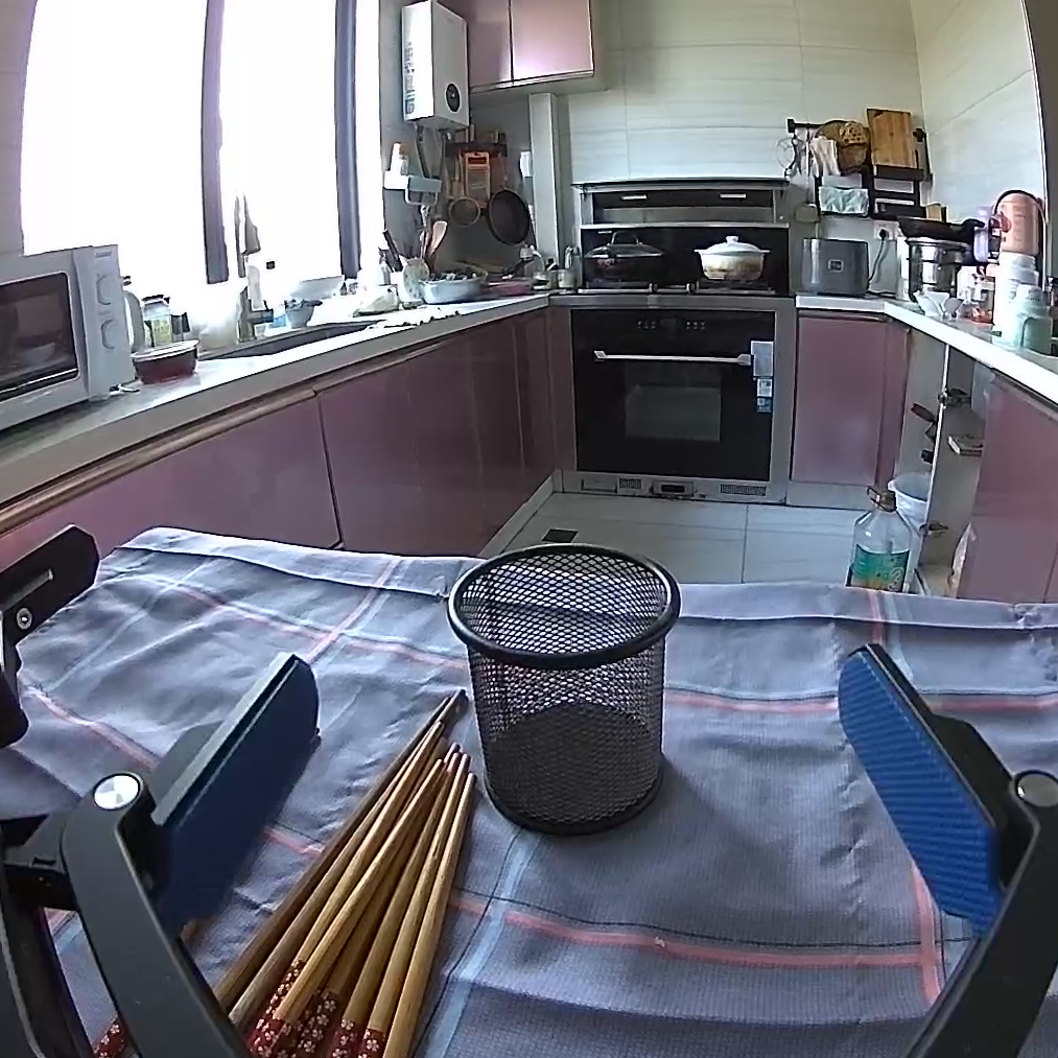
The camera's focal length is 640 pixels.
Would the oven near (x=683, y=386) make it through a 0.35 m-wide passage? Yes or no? No
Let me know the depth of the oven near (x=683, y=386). 2.32 m
